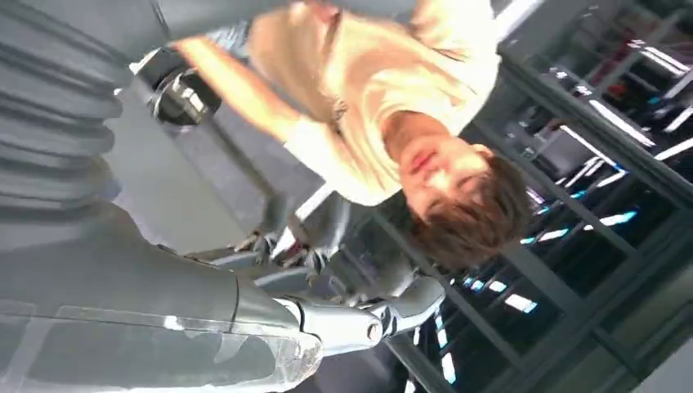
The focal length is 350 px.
Estimate how far from the lens the spot at pixel (195, 118) is. Use a full sentence. Answer: The spot at pixel (195, 118) is at a depth of 1.54 meters.
